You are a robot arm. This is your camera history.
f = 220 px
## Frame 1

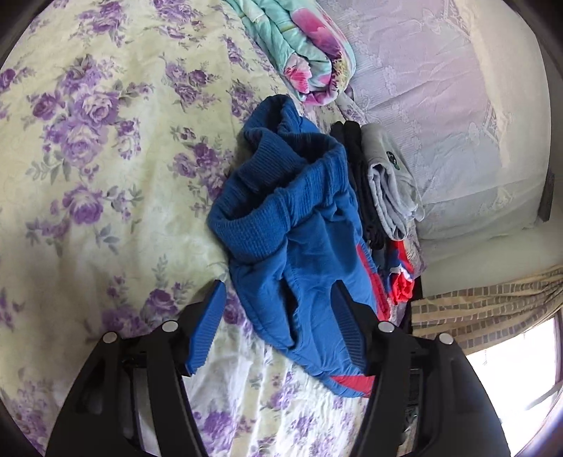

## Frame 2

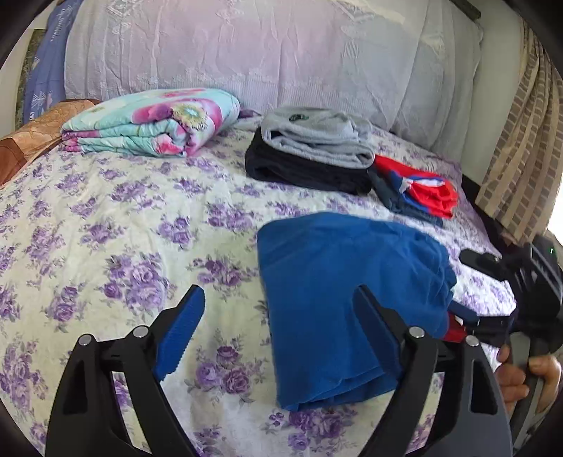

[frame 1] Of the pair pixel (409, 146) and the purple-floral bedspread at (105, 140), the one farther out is pixel (409, 146).
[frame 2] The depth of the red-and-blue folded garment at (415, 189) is 42.5 cm.
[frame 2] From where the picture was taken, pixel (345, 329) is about 13.3 cm away.
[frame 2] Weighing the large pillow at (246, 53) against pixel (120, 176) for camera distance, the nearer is pixel (120, 176).
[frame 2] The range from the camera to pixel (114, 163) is 30.8 cm.
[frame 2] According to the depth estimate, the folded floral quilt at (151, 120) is 33.9 cm from the camera.
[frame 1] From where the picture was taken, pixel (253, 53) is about 20.7 cm away.
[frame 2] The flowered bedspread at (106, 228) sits 18.7 cm from the camera.
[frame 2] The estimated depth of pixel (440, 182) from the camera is 47.4 cm.
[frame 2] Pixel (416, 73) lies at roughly 53.9 cm from the camera.
